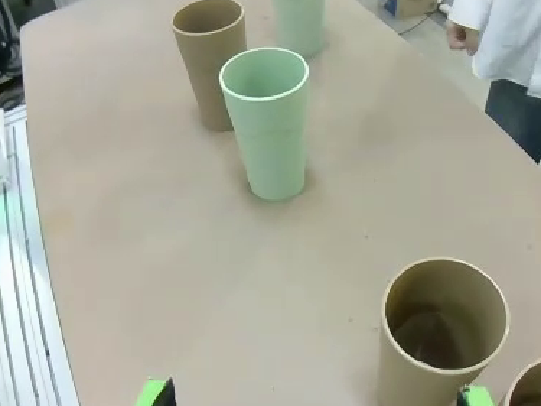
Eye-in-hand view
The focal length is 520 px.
Input: What's your best estimate of how long the mint cup @ [263, 81] is?
Output: Approximately 17.2 cm
Input: will need to grip the mint cup @ [263, 81], how wide is it
Output: Approximately 7.3 cm
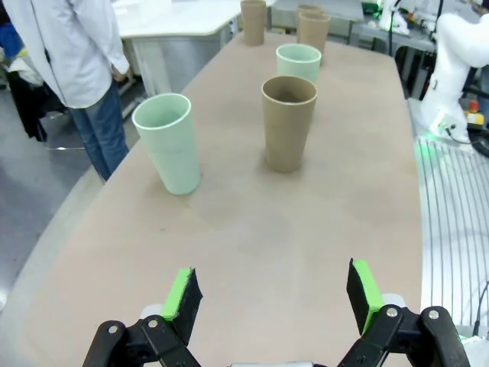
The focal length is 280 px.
Input: What's your best estimate of how long the tan-brown cup @ [287, 93] is?
Output: Approximately 17.2 cm
Input: will need to grip the tan-brown cup @ [287, 93], how wide is it
Output: Approximately 7.4 cm
